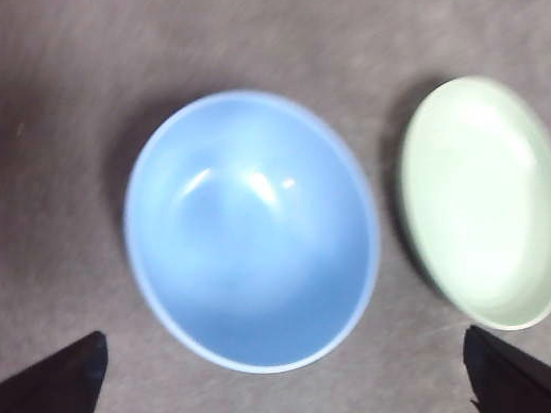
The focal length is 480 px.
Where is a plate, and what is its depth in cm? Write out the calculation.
Pixel: (487, 200)
Endpoints: (444, 83), (526, 327)
Apparent size = sqrt((526 - 444)^2 + (327 - 83)^2) = 257 px
True size: about 19.7 cm
Depth = focal length * true size / apparent size = 480 * 19.7 / 257 = 36.8 cm
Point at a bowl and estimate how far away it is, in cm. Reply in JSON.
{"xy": [253, 229], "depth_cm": 28.6}
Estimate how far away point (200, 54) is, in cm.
29.4
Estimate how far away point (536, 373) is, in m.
0.09
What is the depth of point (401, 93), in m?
0.38
